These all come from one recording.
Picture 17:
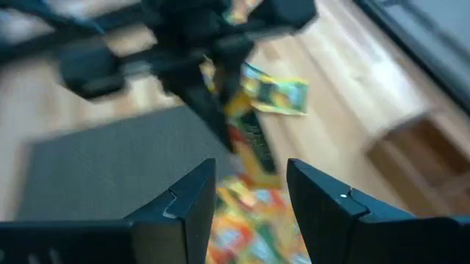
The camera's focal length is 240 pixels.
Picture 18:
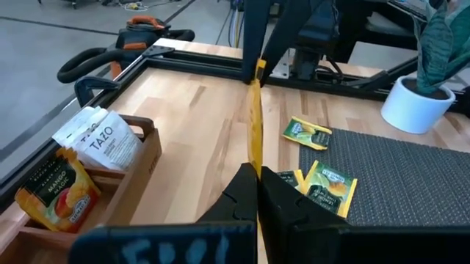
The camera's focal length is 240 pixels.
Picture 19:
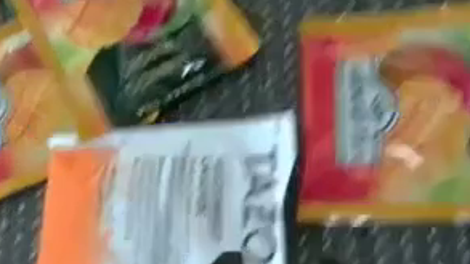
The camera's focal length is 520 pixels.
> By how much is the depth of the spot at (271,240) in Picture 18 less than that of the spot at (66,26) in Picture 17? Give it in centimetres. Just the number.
40.0
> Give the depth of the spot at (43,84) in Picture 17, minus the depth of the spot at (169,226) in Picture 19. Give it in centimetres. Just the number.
29.7
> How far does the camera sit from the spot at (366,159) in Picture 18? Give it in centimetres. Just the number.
38.5
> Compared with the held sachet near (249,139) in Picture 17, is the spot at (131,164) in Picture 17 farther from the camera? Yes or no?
yes
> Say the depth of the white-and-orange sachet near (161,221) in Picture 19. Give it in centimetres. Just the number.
15.2
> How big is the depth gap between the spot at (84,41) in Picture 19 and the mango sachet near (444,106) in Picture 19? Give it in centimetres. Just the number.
3.3
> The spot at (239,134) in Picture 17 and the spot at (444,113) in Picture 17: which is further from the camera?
spot at (444,113) in Picture 17
